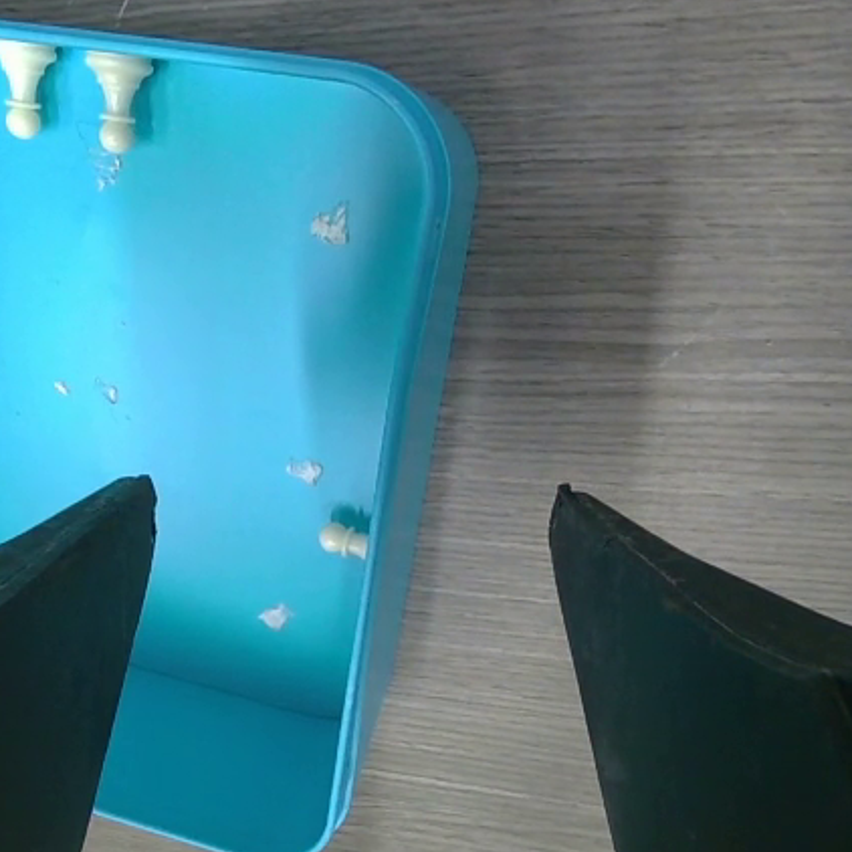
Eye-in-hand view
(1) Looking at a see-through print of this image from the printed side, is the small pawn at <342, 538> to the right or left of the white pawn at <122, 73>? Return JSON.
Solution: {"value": "right"}
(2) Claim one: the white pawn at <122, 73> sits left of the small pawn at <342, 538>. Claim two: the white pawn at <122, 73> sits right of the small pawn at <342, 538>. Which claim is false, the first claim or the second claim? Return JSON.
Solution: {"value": "the second claim"}
